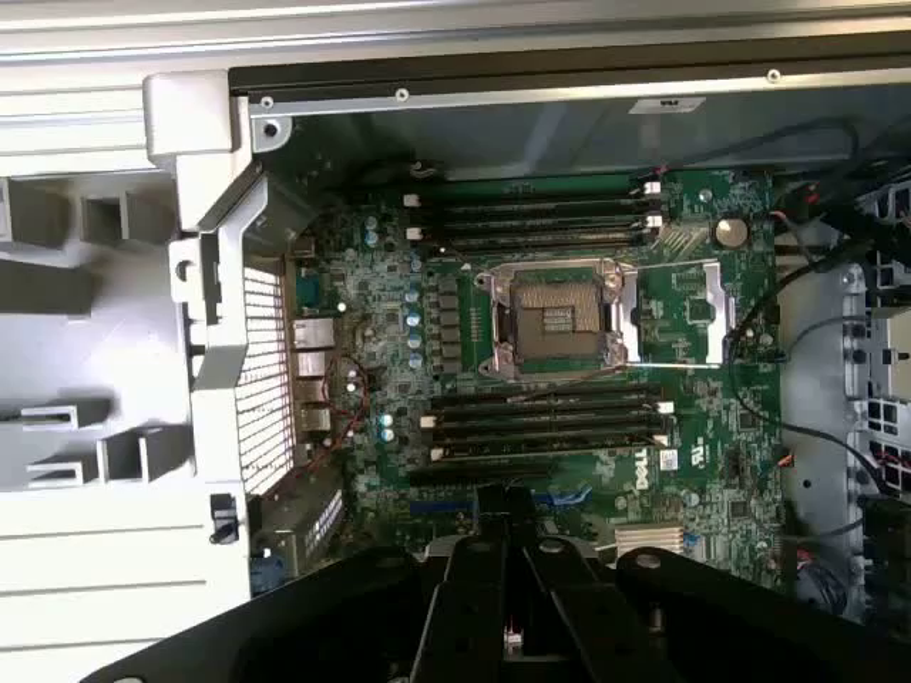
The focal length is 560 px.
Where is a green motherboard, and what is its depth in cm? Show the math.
Pixel: (409, 309)
Edges: (324, 390), (727, 378)
Apparent size = √((727 - 324)² + (390 - 378)²) = 403 px
Physical size ≈ 25.8 cm
Depth = focal length × physical size / apparent size = 560 × 25.8 / 403 = 35.9 cm
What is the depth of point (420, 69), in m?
0.204
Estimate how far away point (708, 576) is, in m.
0.098
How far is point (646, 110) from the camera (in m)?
0.252
